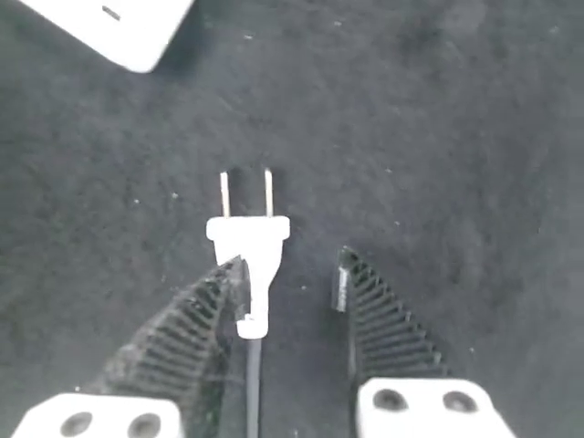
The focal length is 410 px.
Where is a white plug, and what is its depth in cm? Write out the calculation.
Pixel: (254, 237)
Endpoints: (214, 244), (280, 259)
Apparent size = √((280 − 214)² + (259 − 244)²) = 68 px
Real size ≈ 2.0 cm
Depth = focal length × real size / apparent size = 410 × 2.0 / 68 = 12.1 cm
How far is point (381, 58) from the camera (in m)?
0.121
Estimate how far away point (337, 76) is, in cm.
12.1
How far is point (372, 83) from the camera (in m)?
0.122
